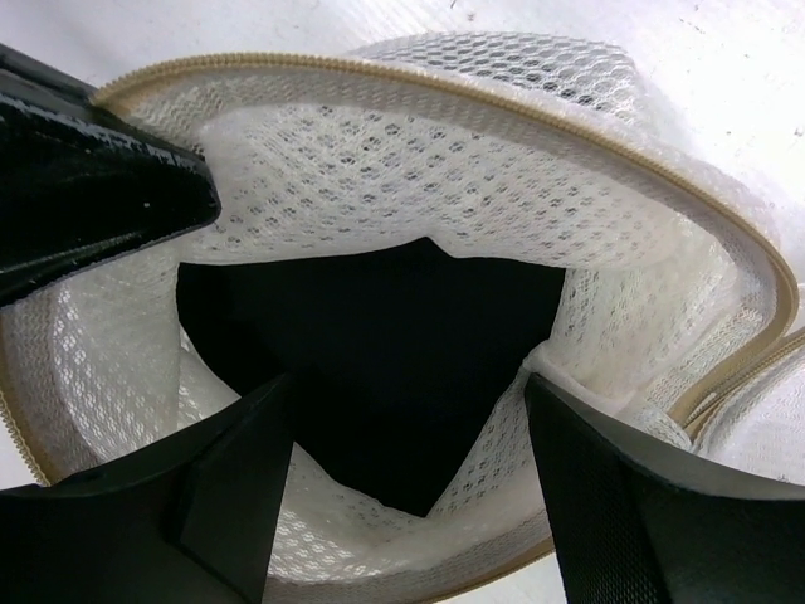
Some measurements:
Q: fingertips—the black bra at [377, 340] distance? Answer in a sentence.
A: The gap between the jaw tips and the black bra at [377, 340] is about 1.5 cm.
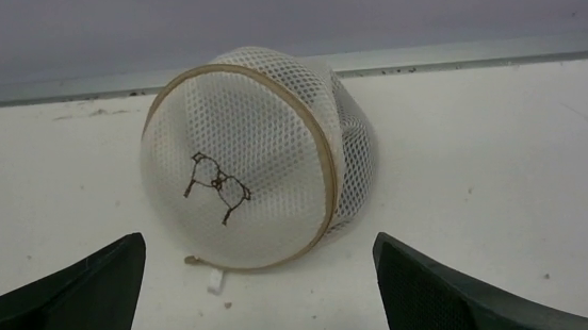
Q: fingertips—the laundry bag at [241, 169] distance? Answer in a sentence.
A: The gap between the jaw tips and the laundry bag at [241, 169] is about 15.4 cm.
